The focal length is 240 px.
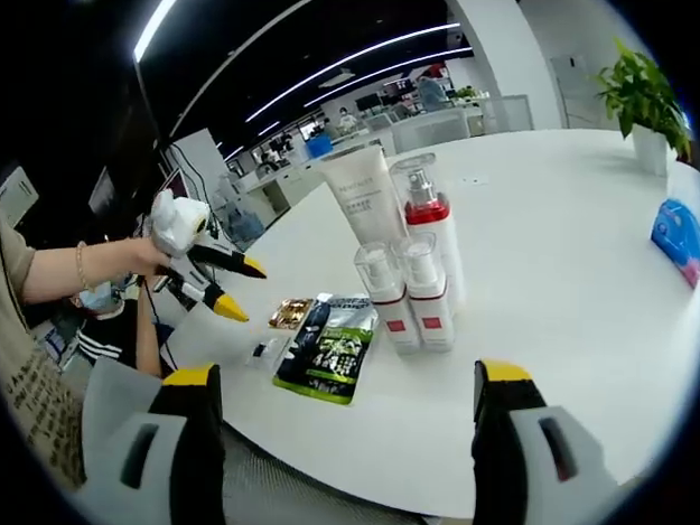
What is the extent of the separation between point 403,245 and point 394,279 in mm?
26

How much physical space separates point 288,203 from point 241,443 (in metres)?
3.545

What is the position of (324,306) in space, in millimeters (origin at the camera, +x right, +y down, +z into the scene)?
(-38, 64, 342)

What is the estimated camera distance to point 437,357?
0.205 metres

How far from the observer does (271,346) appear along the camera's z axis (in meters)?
0.315

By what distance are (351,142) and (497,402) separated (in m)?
3.069

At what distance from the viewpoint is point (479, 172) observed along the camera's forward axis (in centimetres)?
51.0

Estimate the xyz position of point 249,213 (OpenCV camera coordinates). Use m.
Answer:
(-1.592, -0.780, 3.434)

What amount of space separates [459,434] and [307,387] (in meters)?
0.167

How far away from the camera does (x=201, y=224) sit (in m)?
0.263

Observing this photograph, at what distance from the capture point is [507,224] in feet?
1.020

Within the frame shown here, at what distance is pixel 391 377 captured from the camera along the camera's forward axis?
209 mm

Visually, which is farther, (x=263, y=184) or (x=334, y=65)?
(x=334, y=65)

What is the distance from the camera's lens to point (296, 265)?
0.497m

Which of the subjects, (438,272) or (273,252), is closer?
(438,272)

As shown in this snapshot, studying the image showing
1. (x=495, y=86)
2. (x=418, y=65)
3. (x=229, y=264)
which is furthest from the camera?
(x=418, y=65)

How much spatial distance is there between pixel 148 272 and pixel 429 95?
4269 mm

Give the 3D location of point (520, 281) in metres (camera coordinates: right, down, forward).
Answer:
(0.200, 0.023, 0.224)

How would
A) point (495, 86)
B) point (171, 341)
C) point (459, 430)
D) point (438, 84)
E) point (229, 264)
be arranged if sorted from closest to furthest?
point (459, 430) < point (229, 264) < point (171, 341) < point (495, 86) < point (438, 84)

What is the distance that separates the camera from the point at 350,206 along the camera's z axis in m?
0.208

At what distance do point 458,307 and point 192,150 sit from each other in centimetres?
478.5

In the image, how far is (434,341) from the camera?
0.651 ft

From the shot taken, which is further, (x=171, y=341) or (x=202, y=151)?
(x=202, y=151)
